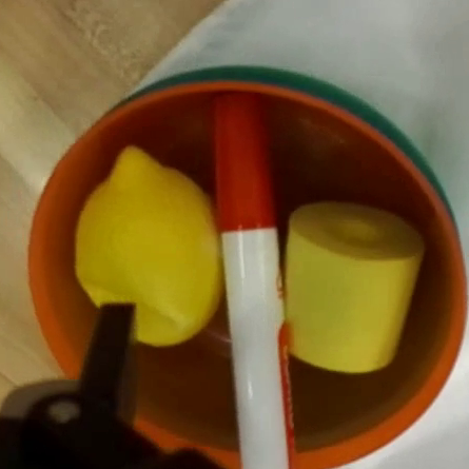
Q: From where this photo was taken, how far away is the orange round bowl seen at 338,161?
[A] 17.0 inches
[B] 9.1 inches
A: [B]
Q: Does the width of the yellow block seen at 352,249 exceed 0.82 inches?
[A] No
[B] Yes
A: [B]
Q: The yellow block seen at 352,249 — how long is it?
[A] 1.9 inches
[B] 0.9 inches
A: [A]
